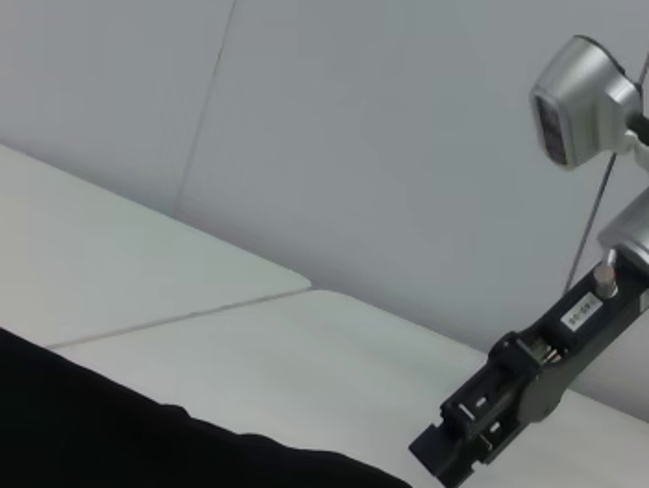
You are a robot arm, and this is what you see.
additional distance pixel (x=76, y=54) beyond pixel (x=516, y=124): 14.1 centimeters
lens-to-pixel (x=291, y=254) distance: 97.3 centimeters
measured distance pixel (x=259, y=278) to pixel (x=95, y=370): 29.6 centimeters
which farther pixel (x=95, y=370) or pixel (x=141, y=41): Pixel (x=141, y=41)
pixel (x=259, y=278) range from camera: 91.2 centimeters
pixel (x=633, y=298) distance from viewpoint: 58.8 centimeters
